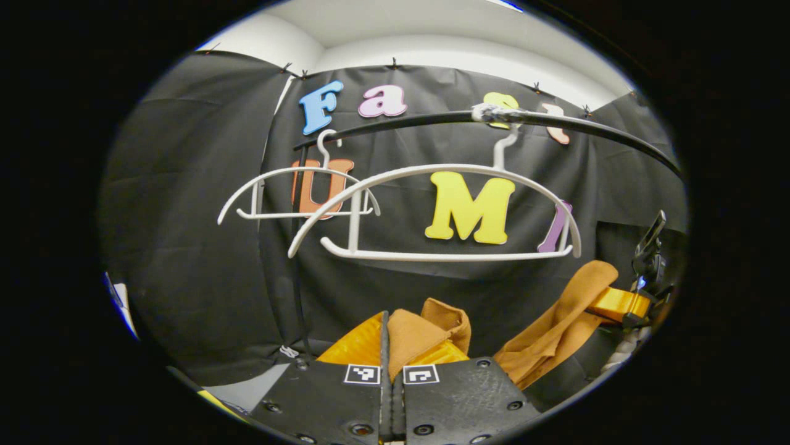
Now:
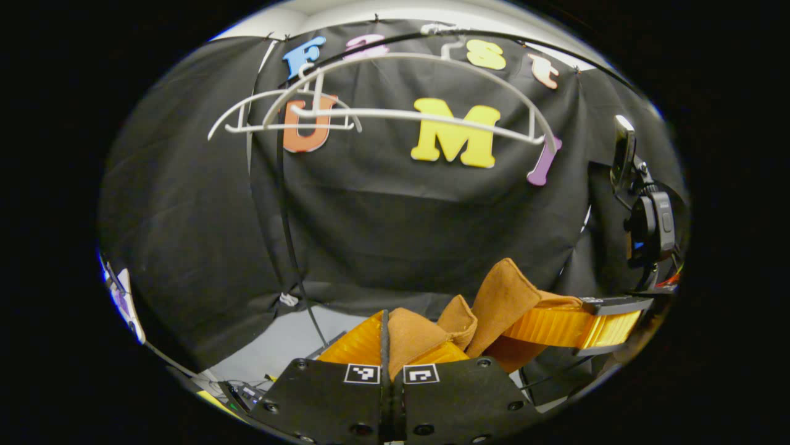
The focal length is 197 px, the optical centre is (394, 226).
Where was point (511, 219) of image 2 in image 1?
[520, 291]
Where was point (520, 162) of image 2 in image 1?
[531, 234]
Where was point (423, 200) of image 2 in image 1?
[435, 278]
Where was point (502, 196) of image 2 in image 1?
[512, 270]
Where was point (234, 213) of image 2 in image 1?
[240, 268]
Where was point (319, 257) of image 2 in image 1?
[324, 322]
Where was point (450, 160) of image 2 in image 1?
[463, 238]
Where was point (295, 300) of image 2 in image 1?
[295, 353]
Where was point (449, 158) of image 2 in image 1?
[463, 236]
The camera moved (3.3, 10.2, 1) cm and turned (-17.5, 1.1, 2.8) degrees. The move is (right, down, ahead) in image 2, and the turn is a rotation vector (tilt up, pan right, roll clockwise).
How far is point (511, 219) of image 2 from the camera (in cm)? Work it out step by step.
Match in image 1: (520, 291)
Lens distortion: too large to triangulate
Depth ≈ 72.4 cm
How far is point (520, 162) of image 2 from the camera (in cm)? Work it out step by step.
Match in image 1: (531, 234)
Lens distortion: too large to triangulate
Depth ≈ 61.7 cm
